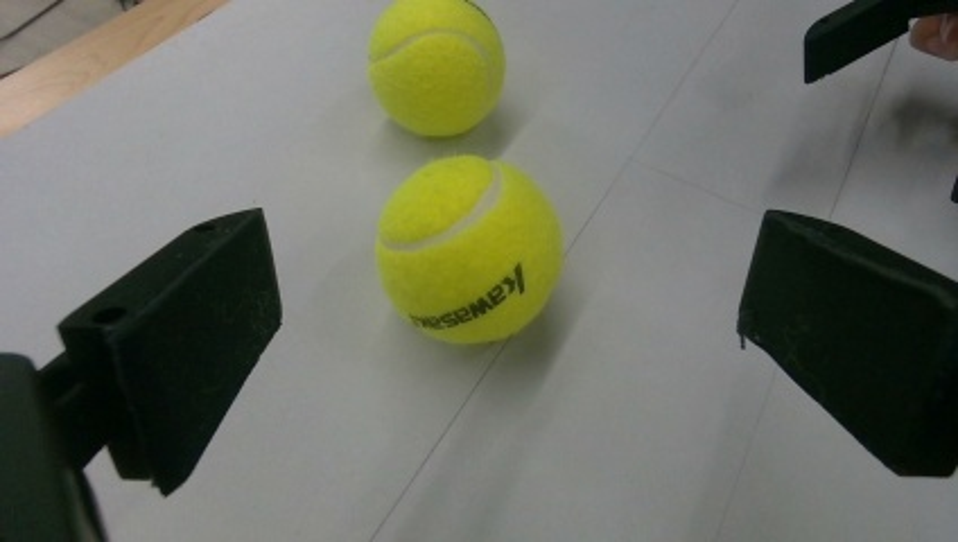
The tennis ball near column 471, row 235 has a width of 62mm.
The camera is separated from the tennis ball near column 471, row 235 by 147mm.
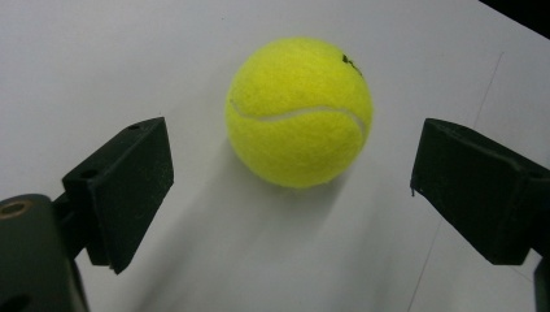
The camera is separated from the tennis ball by 101mm.
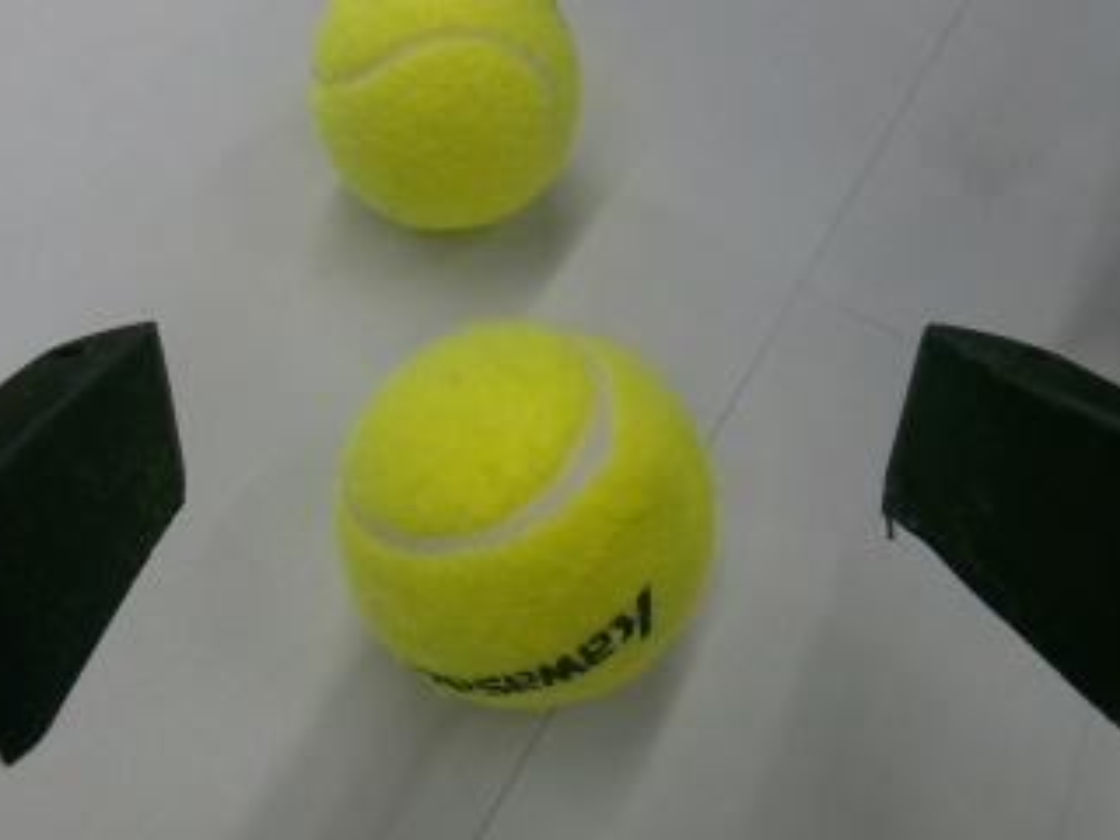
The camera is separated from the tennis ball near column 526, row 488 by 107mm.
